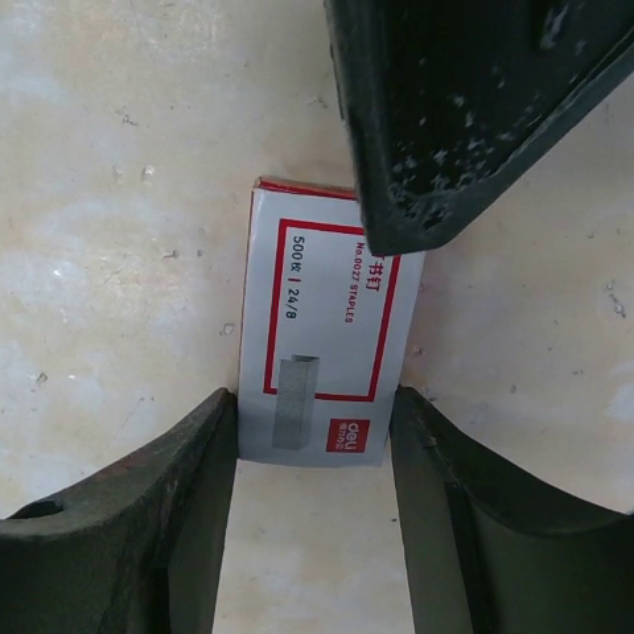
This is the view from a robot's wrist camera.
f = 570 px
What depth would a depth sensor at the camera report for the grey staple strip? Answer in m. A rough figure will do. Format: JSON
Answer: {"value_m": 0.13}
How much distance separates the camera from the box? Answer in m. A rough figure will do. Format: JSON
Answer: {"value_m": 0.13}
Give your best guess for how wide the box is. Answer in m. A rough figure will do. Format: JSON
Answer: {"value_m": 0.04}
